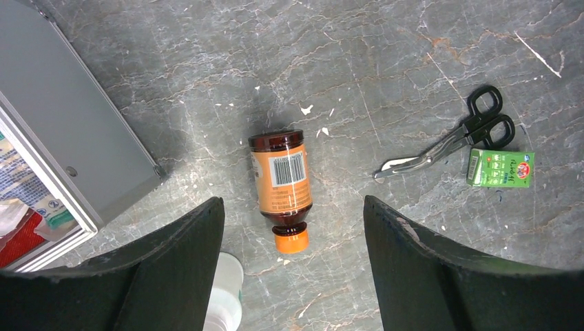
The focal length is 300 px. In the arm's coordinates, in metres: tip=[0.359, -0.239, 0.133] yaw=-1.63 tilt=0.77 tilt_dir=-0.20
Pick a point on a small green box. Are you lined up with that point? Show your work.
Small green box: at (499, 169)
Going straight down, the gripper lands at: (280, 178)
Error right in the image ≈ 0.206 m
Error up in the image ≈ -0.002 m
Image right, in the arm's axes = (cos(yaw), sin(yaw)) = (cos(-1.63), sin(-1.63)) = (-0.059, -0.998)
Image up, in the arm's axes = (-sin(yaw), cos(yaw)) = (0.998, -0.059)
Move = error right × image right + error up × image up = 0.206 × (-0.059, -0.998) + (-0.002) × (0.998, -0.059) = (-0.014, -0.205) m
Goal = tip + move = (0.359, -0.239) + (-0.014, -0.205) = (0.345, -0.444) m
Length of the move = √((-0.014)² + (-0.205)²) = 0.205 m
Lined up (within 0.02 m)? 0.205 ≥ 0.02, so no
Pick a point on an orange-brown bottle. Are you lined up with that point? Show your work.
Orange-brown bottle: at (278, 151)
Going straight down, the gripper lands at: (280, 178)
Error right in the image ≈ -0.001 m
Error up in the image ≈ 0.020 m
Image right, in the arm's axes = (cos(yaw), sin(yaw)) = (cos(-1.63), sin(-1.63)) = (-0.059, -0.998)
Image up, in the arm's axes = (-sin(yaw), cos(yaw)) = (0.998, -0.059)
Move = error right × image right + error up × image up = -0.001 × (-0.059, -0.998) + 0.020 × (0.998, -0.059) = (0.020, 0.000) m
Goal = tip + move = (0.359, -0.239) + (0.020, 0.000) = (0.379, -0.239) m
Length of the move = √(0.020² + 0.000²) = 0.02000 m
Lined up (within 0.02 m)? 0.02000 ≥ 0.02, so no
